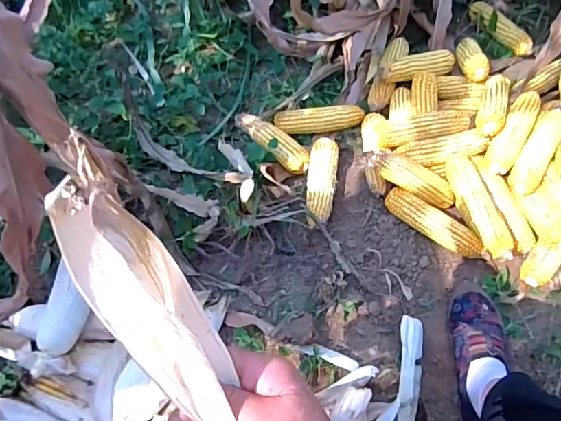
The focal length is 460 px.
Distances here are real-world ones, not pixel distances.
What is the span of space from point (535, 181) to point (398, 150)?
244mm

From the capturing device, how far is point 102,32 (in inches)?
41.32

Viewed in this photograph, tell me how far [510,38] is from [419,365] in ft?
2.548

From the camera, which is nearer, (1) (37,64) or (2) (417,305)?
(1) (37,64)

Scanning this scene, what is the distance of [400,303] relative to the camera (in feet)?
2.591

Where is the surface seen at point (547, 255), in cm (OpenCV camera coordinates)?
(46.2, 7.7, 75.8)

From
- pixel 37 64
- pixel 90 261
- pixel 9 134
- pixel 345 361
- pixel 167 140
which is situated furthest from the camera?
pixel 167 140

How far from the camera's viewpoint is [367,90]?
96.9 centimetres

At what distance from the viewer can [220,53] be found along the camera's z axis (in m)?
1.032

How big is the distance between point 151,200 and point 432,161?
0.519 m

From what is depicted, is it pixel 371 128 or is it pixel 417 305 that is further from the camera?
pixel 371 128

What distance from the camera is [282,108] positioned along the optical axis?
3.143 feet

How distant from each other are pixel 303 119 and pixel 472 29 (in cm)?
45.6

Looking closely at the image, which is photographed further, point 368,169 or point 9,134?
point 368,169

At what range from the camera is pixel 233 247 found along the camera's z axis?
0.822 metres

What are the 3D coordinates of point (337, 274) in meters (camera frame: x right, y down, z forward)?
(0.101, 0.112, 0.796)

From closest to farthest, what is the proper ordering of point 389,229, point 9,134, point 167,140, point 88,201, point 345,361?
1. point 88,201
2. point 9,134
3. point 345,361
4. point 389,229
5. point 167,140

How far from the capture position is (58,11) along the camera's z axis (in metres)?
1.013

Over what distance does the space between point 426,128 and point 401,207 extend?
16.2 centimetres

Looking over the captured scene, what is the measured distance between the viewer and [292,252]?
0.823 metres

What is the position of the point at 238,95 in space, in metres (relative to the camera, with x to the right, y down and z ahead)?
(-0.088, -0.246, 0.989)

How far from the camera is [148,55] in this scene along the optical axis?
1.017 m

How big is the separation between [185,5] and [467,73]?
61.1cm
